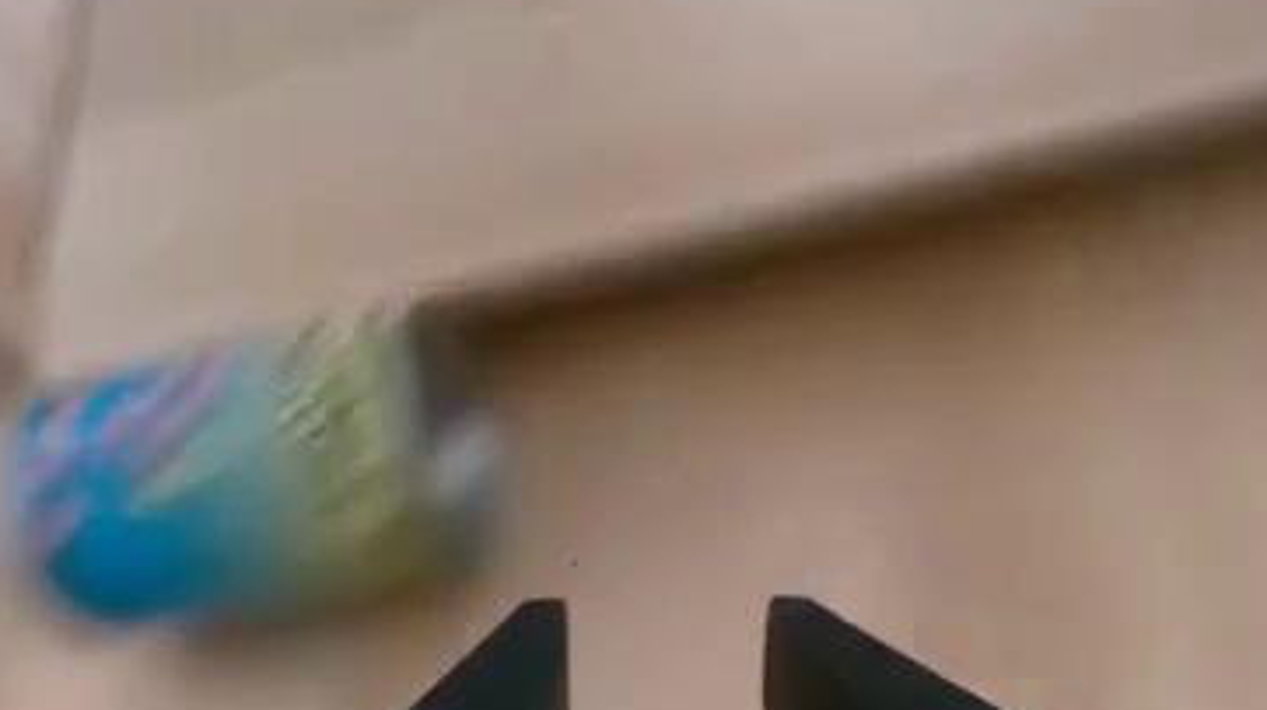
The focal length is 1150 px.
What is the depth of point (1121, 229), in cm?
28.8
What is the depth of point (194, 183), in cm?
32.3
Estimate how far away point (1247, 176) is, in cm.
28.5
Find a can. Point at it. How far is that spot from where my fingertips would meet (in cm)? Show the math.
Where the fingertips would meet: pixel (694, 669), depth: about 10.9 cm
Can: pixel (253, 480), depth: about 25.2 cm
Ahead = object depth - fingertip depth = 25.2 - 10.9 = 14.3 cm
Right of the fingertips: about -8.3 cm
Down from the fingertips: about -1.7 cm
Straight-line distance = sqrt(ahead^2 + right^2 + down^2) = sqrt(14.3^2 + (-8.3)^2 + (-1.7)^2) = 16.6 cm
